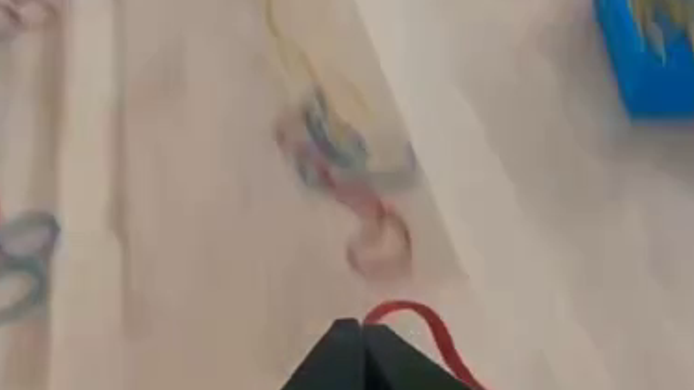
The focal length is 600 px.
[request] Looking at this photo, what's the depth of point (355, 311)? Tell me briefly.
[reply] That's 321 mm.
[request] Taking 500 mm as the threshold, is point (78, 188) beyond it from the camera?
[reply] No
[request] What is the distance between point (52, 168) and point (355, 311), measured point to point? Tell me briefly.
[reply] The distance is about 238 mm.
[request] Straight-line distance, point (659, 296) to point (520, 62)? Tell me briefly.
[reply] Estimated: 186 mm.
[request] Which of the two, point (520, 62) or point (39, 305), is further from the camera? Tell me briefly.
[reply] Point (520, 62), it's more distant.
[request] closest to cam between point (52, 168) and point (659, 296)? Tell me briefly.
[reply] Point (659, 296) is closer to the camera.
[request] How far from the camera would you say point (138, 246) is? Tell me briefly.
[reply] 358 mm, roughly.
[request] Q: distance between point (138, 246) and point (39, 305)? Tell me briefly.
[reply] Looks like 66 mm.
